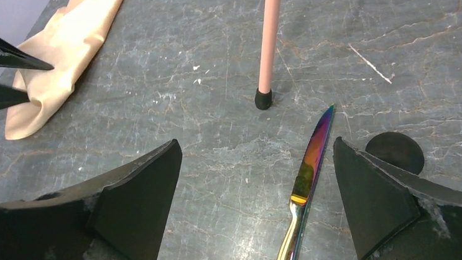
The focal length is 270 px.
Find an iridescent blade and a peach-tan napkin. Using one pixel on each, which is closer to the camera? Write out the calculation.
Iridescent blade: at (310, 164), depth ~ 27.7 cm
Peach-tan napkin: at (67, 43), depth ~ 48.3 cm
Depths: 27.7 < 48.3
Closer: iridescent blade
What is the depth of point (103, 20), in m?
0.492
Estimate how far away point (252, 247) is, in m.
0.270
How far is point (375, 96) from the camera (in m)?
0.283
